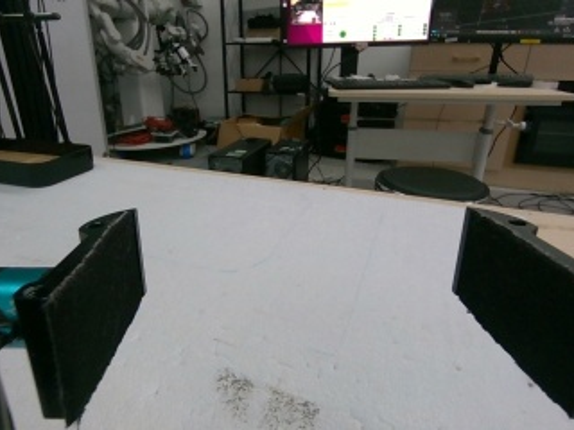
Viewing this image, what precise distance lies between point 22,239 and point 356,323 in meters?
0.282

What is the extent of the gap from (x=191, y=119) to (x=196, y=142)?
0.212 metres

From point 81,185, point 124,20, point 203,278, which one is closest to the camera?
point 203,278

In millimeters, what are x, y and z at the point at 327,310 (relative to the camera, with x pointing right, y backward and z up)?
(24, -241, -59)

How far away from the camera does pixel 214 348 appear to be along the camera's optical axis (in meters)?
0.207

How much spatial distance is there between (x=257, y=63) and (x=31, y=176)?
10.304 feet

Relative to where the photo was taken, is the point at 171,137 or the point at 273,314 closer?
the point at 273,314

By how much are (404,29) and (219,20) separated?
1993mm

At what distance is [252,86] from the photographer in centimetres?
307.9

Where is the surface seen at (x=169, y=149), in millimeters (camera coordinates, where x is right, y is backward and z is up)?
(-940, -3048, 522)

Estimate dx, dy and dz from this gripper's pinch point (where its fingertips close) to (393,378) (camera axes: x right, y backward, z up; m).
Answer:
(0.051, -0.081, -0.073)

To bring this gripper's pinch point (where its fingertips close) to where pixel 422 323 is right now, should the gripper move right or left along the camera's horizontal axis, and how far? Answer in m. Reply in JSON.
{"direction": "right", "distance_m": 0.078}

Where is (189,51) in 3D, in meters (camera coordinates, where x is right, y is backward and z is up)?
(-0.769, -2.997, 1.287)

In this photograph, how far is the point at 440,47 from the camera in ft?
7.334

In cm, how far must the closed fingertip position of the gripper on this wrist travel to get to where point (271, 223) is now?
24.3

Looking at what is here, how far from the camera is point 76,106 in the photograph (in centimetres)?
217.9

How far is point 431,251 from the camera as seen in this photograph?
31.3cm

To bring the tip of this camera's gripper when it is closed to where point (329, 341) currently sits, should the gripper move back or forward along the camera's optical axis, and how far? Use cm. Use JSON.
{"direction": "forward", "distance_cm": 10.3}

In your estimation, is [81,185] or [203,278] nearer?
[203,278]

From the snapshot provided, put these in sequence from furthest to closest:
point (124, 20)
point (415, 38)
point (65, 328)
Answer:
point (124, 20) > point (415, 38) > point (65, 328)

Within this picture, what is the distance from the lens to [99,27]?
2.487 m

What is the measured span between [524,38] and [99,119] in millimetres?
2207

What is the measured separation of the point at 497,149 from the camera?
240.9 centimetres

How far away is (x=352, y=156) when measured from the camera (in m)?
1.838

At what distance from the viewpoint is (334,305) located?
0.246m

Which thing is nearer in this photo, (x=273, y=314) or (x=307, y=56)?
(x=273, y=314)
